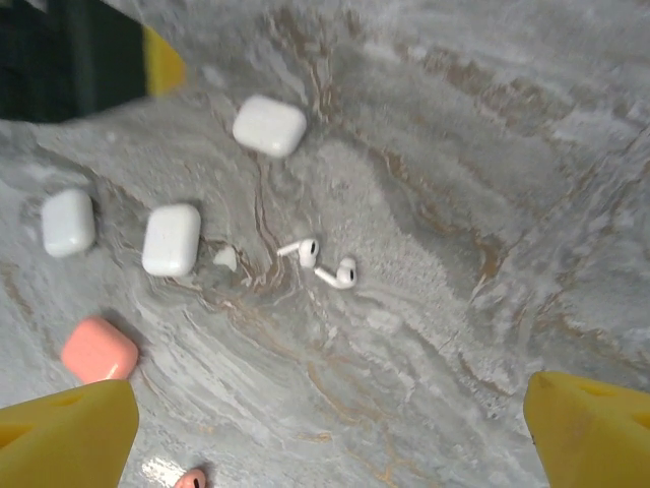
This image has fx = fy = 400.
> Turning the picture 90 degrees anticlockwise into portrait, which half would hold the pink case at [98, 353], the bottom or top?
Bottom.
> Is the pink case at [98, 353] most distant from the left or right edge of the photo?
Right.
